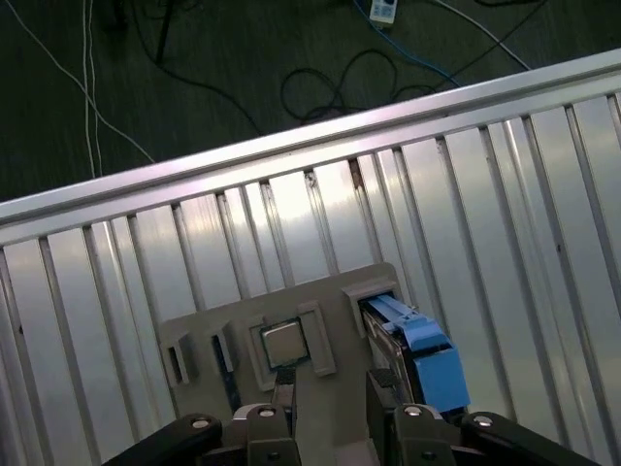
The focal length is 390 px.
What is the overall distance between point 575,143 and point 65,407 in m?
0.508

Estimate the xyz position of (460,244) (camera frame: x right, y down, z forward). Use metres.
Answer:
(0.134, 0.006, 0.337)

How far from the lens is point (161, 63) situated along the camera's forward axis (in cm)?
118.4

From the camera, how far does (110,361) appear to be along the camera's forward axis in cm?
33.2

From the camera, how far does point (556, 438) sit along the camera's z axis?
1.091ft

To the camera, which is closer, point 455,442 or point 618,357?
point 455,442

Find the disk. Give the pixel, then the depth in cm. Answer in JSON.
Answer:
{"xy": [427, 354], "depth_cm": 17.7}

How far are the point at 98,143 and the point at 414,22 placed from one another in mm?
1053

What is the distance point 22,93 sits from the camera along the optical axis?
1.190 m

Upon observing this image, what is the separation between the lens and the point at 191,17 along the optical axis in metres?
1.186

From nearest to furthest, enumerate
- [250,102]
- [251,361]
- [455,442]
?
1. [455,442]
2. [251,361]
3. [250,102]

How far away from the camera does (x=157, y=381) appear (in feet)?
1.088

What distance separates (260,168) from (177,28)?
109.5cm

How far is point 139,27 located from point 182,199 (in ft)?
3.698

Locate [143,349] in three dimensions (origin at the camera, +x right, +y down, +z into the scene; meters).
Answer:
(-0.144, 0.098, 0.333)

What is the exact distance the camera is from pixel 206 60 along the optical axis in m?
1.184

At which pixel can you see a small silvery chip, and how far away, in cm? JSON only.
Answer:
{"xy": [282, 342], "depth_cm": 31.5}

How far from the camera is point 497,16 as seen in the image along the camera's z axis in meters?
1.206

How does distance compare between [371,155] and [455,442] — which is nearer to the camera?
[455,442]
